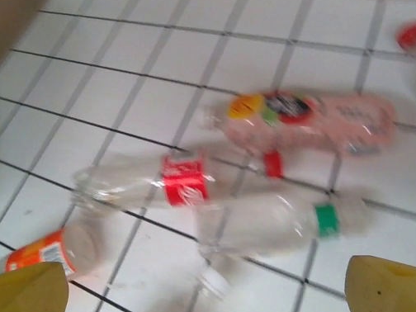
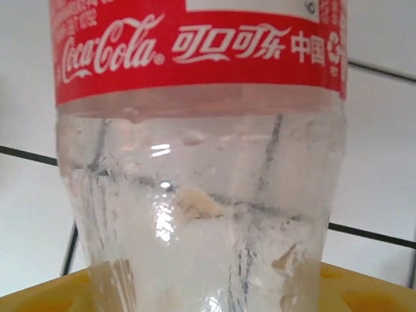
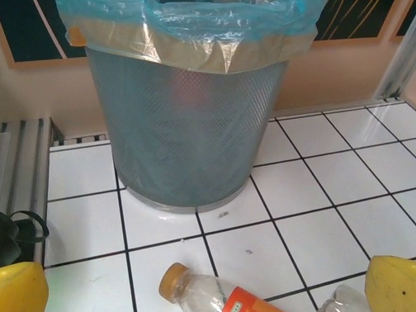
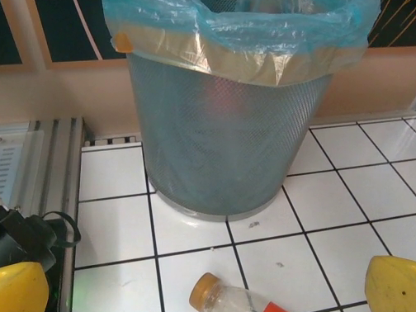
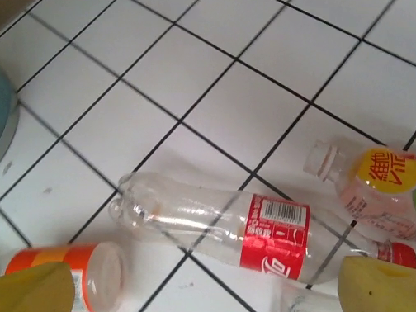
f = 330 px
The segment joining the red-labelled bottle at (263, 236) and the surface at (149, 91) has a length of 22 cm.
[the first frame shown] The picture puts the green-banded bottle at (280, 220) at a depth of 33 cm.
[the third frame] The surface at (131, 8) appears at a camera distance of 23 cm.
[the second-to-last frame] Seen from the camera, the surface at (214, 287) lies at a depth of 34 cm.
